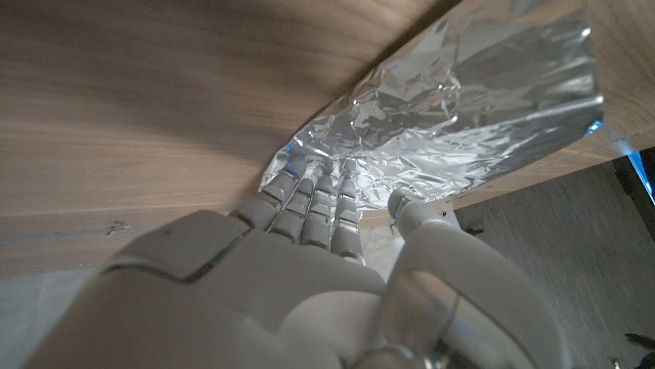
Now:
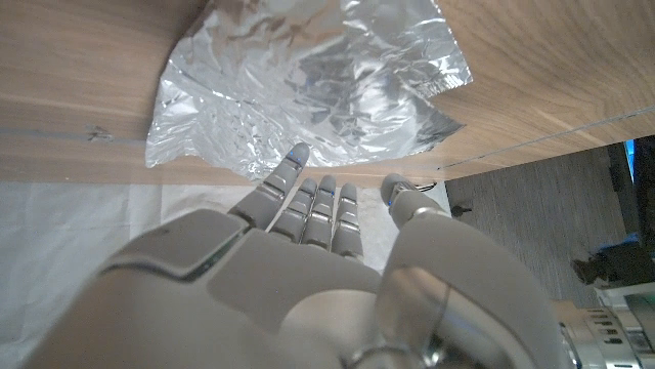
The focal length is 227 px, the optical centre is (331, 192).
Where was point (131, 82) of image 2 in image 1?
[152, 185]
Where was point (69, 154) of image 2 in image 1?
[84, 246]
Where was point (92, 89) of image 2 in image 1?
[114, 196]
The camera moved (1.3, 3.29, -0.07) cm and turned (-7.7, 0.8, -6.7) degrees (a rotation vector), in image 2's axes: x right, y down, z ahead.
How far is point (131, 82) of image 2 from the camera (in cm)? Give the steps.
Match in image 1: (152, 185)
Lens distortion: small, but non-square pixels can throw off triangulation
Depth by eye ~ 17.9 cm
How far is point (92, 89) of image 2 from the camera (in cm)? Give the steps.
Match in image 1: (114, 196)
Lens distortion: small, but non-square pixels can throw off triangulation
Depth by eye ~ 18.1 cm
